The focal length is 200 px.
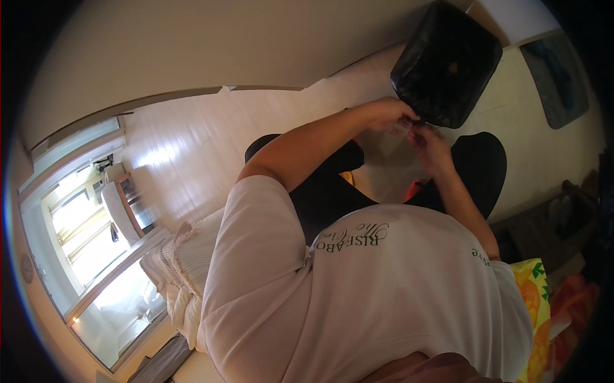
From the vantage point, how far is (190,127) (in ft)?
3.281

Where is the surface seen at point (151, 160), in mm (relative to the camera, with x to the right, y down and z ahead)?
(-1529, -366, 1395)

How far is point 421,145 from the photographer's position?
0.366 meters

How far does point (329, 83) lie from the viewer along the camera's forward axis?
2.092 ft

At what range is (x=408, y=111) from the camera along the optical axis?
30.6 cm

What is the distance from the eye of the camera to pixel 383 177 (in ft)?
2.406

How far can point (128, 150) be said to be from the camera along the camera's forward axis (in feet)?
5.238

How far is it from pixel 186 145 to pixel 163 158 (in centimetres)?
43.7

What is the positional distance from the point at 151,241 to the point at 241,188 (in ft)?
7.294

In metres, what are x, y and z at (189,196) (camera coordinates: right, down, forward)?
(-0.976, -0.021, 1.362)

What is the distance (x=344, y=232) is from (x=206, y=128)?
1075mm

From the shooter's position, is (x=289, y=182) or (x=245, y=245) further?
(x=289, y=182)

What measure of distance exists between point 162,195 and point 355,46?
2085 millimetres

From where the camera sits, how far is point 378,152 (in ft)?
2.287

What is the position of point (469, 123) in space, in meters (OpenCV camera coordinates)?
(0.576, -0.277, 0.509)

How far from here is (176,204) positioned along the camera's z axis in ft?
5.045

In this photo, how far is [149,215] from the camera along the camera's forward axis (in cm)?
212.4

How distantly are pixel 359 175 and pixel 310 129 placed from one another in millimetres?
519

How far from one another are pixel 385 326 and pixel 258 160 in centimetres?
27.1
